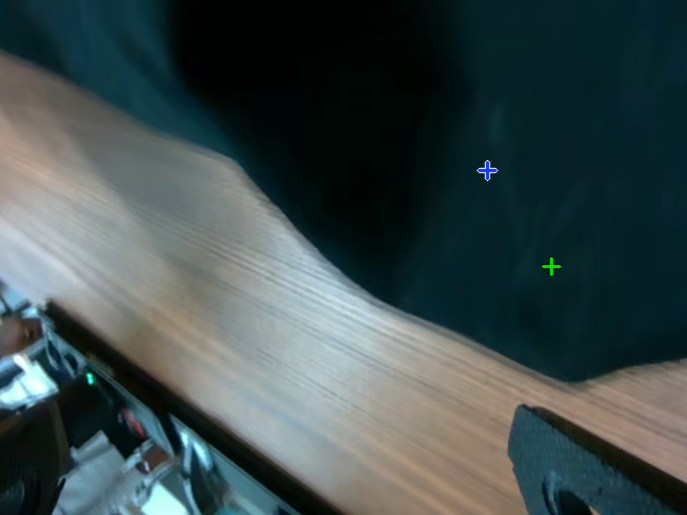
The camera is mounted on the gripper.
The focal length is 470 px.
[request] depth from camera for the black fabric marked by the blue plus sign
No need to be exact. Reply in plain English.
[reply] The black fabric marked by the blue plus sign sits about 129 millimetres away.
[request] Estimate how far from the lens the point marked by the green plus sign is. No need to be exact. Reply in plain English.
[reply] Roughly 133 millimetres.
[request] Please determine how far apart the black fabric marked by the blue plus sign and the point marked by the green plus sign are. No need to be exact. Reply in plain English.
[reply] 32 millimetres or so.
